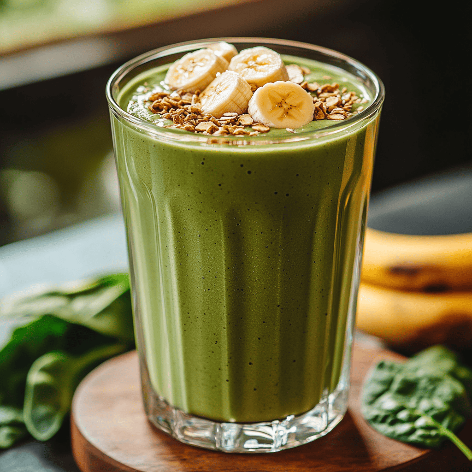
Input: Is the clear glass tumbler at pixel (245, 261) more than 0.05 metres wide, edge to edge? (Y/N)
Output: Y
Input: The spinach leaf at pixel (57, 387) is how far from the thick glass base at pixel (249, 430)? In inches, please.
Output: 3.2 inches
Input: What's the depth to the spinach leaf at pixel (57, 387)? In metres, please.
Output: 0.359 metres
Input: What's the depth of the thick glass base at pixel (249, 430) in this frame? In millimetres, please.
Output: 324 millimetres
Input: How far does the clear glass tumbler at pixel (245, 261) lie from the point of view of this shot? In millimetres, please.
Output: 291 millimetres
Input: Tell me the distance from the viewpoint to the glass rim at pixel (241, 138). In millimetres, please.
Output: 269 millimetres
